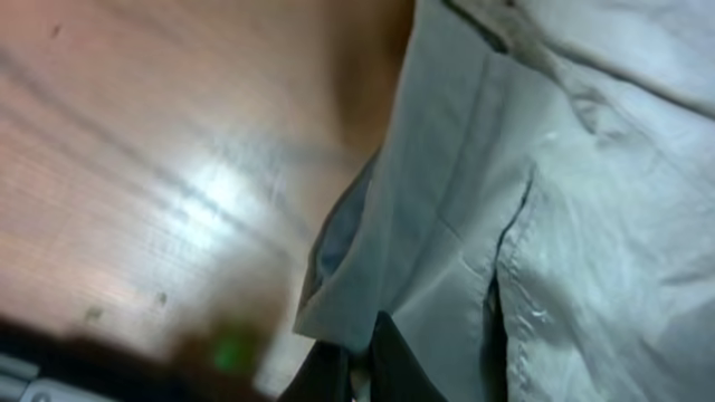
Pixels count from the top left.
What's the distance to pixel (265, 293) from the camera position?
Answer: 24.1 centimetres.
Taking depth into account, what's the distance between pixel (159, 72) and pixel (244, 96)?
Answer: 4.5 centimetres.
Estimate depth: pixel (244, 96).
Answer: 20.3 centimetres.
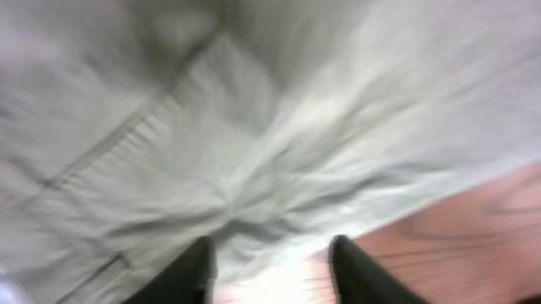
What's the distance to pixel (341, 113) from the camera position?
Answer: 20.1 centimetres.
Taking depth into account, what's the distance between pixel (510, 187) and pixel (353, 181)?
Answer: 17.1 centimetres.
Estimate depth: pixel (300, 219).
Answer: 22.5 centimetres.
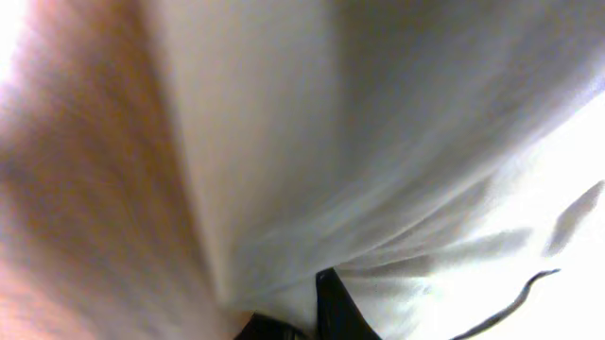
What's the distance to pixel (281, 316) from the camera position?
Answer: 6.3 centimetres.
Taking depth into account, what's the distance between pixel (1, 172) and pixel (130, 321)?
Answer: 6.5 centimetres.
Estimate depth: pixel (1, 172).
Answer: 6.6 centimetres.
